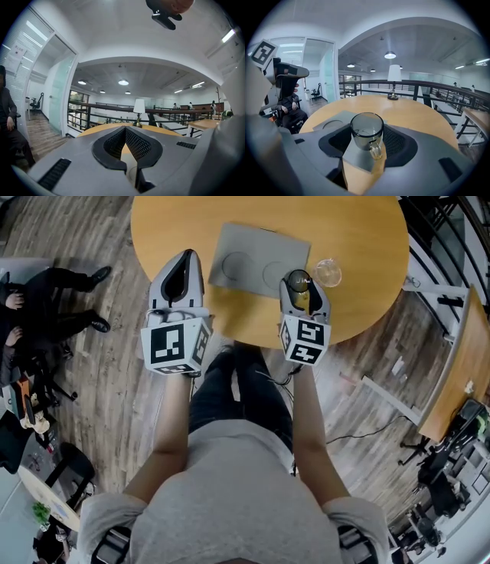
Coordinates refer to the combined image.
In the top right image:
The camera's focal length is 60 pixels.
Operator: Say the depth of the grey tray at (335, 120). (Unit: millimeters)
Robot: 211 mm or so.
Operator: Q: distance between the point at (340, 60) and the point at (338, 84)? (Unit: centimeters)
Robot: They're about 338.9 cm apart.
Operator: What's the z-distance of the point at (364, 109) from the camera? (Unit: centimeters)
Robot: About 43.0 cm from the camera.
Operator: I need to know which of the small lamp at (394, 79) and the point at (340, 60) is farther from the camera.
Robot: The point at (340, 60) is further.
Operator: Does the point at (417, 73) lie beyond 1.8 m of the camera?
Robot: yes
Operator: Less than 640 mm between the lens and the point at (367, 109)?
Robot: yes
